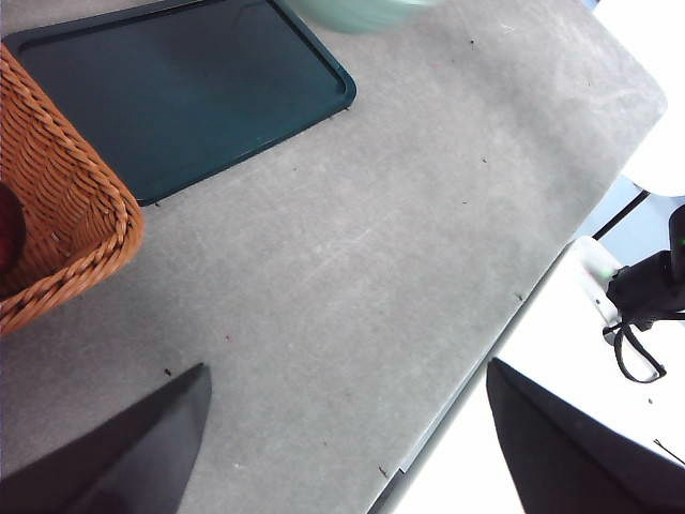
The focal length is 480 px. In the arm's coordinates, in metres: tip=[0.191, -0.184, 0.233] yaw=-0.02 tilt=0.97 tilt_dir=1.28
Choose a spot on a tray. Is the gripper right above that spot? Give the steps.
Tray: pixel (182, 85)
Spot straight below the gripper: (225, 488)
Error right in the image ≈ -0.079 m
Error up in the image ≈ 0.298 m
Image right, in the arm's axes = (cos(yaw), sin(yaw)) = (cos(-0.02), sin(-0.02)) = (1.000, -0.020)
Image up, in the arm's axes = (-sin(yaw), cos(yaw)) = (0.020, 1.000)
Move = error right * image right + error up * image up = -0.079 * (1.000, -0.020) + 0.298 * (0.020, 1.000) = (-0.073, 0.300) m
Goal = tip + move = (0.191, -0.184) + (-0.073, 0.300) = (0.118, 0.116) m
Length of the move = sqrt((-0.073)^2 + 0.300^2) = 0.309 m
Lined up (within 0.02 m)? 0.309 >= 0.02, so no
